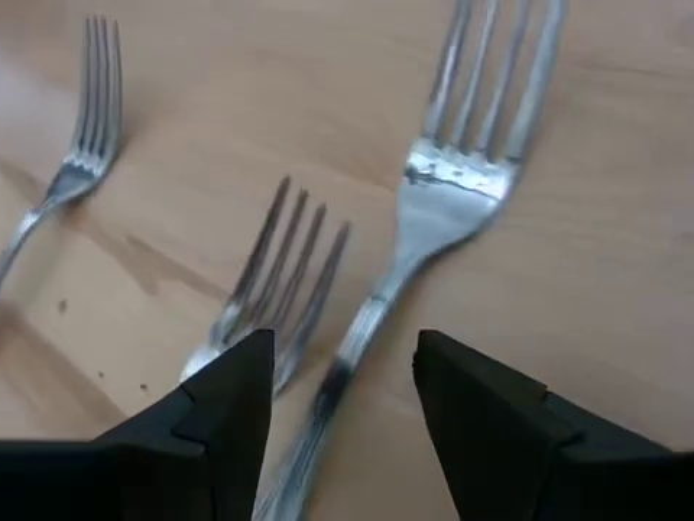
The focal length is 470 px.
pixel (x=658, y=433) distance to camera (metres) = 0.09
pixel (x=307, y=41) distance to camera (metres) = 0.16
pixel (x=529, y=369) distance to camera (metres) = 0.10
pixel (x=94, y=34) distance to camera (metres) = 0.19
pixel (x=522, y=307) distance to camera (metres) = 0.11
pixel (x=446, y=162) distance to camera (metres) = 0.12
